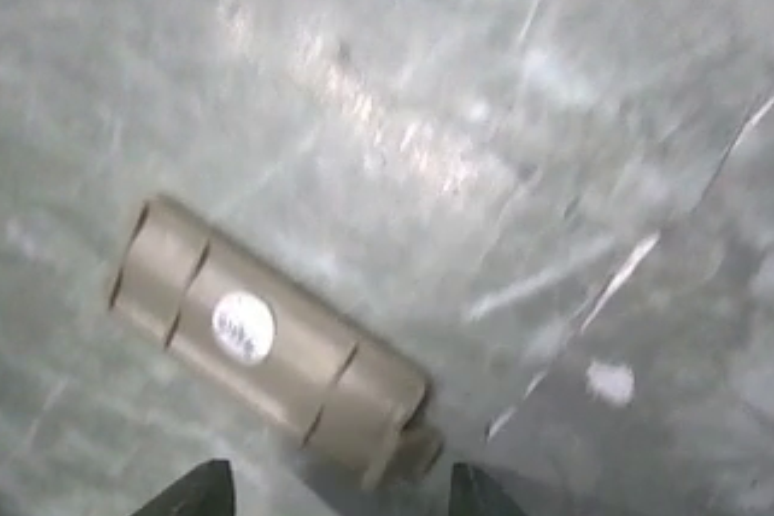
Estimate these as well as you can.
Prompt: Would the gripper still be short of the beige battery cover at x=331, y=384 after advancing 3.3 cm in the direction it points? Return a boolean.
Response: False

